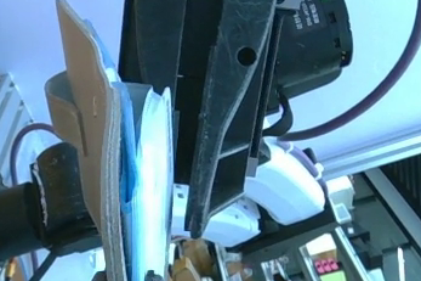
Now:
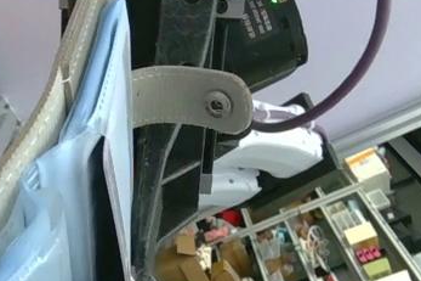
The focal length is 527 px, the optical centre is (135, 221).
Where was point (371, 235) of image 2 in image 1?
[331, 247]
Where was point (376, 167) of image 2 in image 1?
[343, 182]
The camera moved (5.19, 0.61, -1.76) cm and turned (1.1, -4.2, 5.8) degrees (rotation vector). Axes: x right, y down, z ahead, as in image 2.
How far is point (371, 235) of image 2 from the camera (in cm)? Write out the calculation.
Match in image 1: (331, 247)
Lens distortion: small
Without the rotation = (331, 247) rotated by (-1.1, 4.2, -5.8) degrees = (379, 236)
Parallax in x = 379 - 371 = 8 px, too small to triangulate
Estimated depth: about 465.5 cm
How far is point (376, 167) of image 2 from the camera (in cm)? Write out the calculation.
Match in image 1: (343, 182)
Lens distortion: small
Without the rotation = (343, 182) rotated by (-1.1, 4.2, -5.8) degrees = (384, 168)
Parallax in x = 384 - 376 = 8 px, too small to triangulate
Estimated depth: about 517.9 cm
